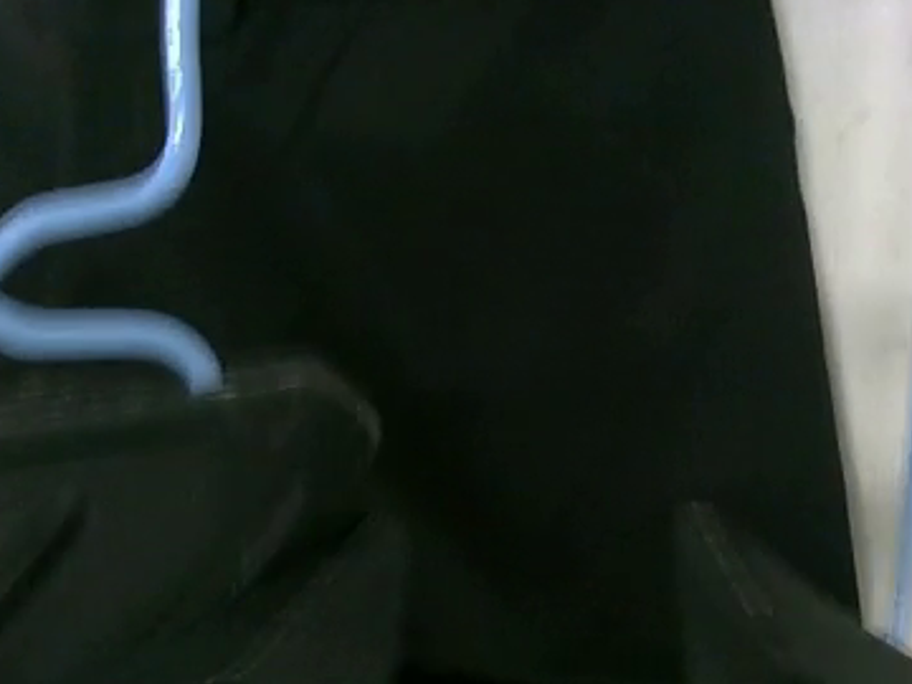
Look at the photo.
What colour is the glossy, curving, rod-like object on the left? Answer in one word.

Blue

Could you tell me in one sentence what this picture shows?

A glossy, bent light-blue rod or tube, possibly a hanger hook, lies against a very dark surface that looks like black fabric, with a pale strip along the right side.

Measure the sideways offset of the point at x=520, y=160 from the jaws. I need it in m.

0.006 m left

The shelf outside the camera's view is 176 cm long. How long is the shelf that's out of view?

The shelf is 176 cm long.

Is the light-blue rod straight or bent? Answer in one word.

Bent

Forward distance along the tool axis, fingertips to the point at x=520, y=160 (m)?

approximately 0.091 m

